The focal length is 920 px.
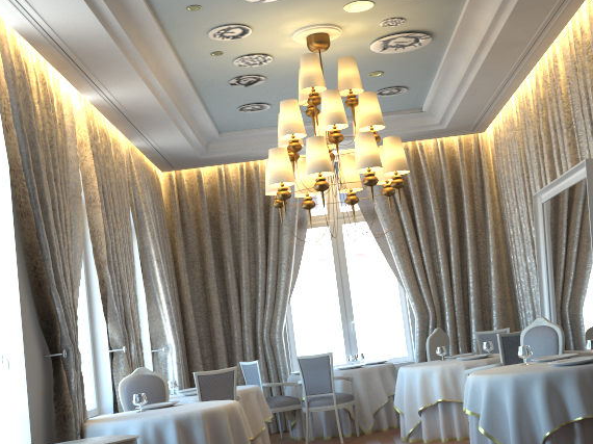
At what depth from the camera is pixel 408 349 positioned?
553 inches

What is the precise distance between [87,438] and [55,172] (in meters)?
2.50

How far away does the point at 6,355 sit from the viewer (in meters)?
7.45

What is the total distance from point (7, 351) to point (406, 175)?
7995mm

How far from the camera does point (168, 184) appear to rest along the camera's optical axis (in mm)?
14104

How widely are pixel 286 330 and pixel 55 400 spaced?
21.0 feet

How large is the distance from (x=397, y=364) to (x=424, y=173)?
9.56 feet

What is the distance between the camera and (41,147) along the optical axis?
26.4 ft

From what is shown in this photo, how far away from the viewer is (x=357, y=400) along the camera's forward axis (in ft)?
39.3

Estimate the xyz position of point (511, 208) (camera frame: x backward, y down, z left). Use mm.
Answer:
(-13112, -194, -3076)

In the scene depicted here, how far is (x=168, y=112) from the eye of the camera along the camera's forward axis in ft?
35.2

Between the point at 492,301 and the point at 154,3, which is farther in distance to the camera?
the point at 492,301

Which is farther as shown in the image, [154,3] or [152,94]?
[152,94]

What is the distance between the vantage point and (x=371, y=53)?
10156 millimetres

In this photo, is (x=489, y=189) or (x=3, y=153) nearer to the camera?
(x=3, y=153)

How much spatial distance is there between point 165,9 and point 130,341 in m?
3.99

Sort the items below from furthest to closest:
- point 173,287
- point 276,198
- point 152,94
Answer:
point 173,287, point 152,94, point 276,198

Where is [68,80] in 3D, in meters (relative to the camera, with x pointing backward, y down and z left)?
(-9.01, -1.37, 2.21)

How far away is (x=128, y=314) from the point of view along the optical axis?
1041 centimetres

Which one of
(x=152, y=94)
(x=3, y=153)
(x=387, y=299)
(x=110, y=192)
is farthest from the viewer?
(x=387, y=299)

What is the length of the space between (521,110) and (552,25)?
9.48 feet

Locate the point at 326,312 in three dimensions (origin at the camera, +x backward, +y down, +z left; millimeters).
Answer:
(-20594, 2018, -665)

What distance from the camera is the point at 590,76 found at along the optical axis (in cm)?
887
